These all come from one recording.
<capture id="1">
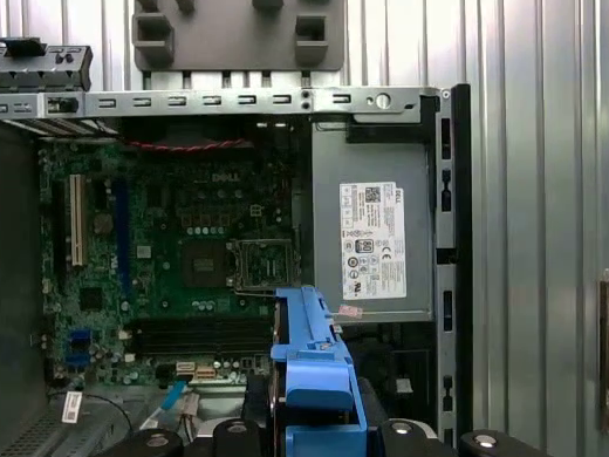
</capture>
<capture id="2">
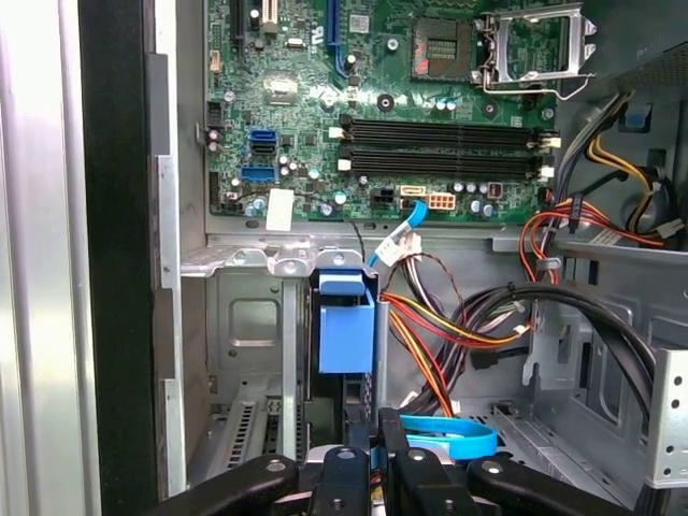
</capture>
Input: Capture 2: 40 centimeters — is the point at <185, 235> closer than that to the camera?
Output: yes
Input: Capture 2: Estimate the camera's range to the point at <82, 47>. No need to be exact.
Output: 13 centimeters
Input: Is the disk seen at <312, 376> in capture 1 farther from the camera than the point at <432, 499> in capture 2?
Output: yes
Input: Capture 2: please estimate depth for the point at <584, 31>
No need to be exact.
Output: 28 centimeters
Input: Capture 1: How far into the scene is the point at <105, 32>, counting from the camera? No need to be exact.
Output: 45 centimeters
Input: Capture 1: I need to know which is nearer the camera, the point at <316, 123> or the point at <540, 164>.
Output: the point at <316, 123>
